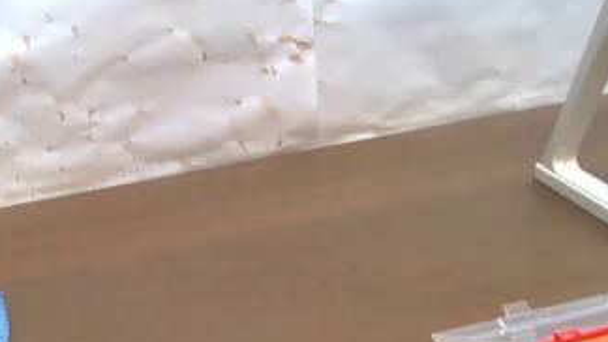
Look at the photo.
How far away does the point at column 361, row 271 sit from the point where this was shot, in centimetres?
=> 44.8
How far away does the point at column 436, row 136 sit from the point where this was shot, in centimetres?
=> 68.1
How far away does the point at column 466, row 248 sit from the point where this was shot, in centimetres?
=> 47.7
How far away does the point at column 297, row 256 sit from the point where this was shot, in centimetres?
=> 46.8
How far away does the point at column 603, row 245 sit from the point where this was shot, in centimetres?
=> 47.7
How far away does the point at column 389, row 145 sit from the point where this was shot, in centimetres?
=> 66.0
